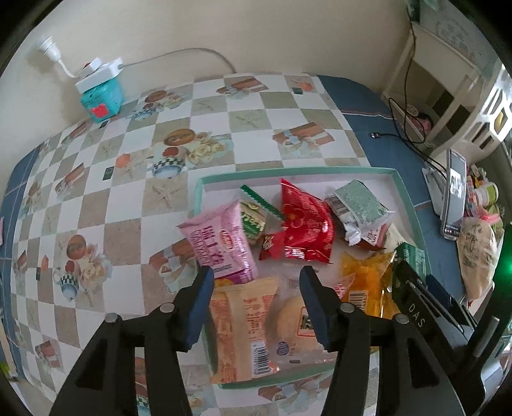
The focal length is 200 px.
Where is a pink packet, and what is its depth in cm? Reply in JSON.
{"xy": [220, 243], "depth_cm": 16.2}
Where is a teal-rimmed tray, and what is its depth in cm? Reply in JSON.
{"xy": [288, 171], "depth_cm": 23.0}
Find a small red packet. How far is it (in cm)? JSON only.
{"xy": [272, 245], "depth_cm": 18.5}
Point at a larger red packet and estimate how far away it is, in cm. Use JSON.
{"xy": [304, 224], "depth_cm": 19.8}
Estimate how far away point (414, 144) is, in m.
0.32
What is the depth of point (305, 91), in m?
0.34
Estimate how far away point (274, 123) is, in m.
0.29
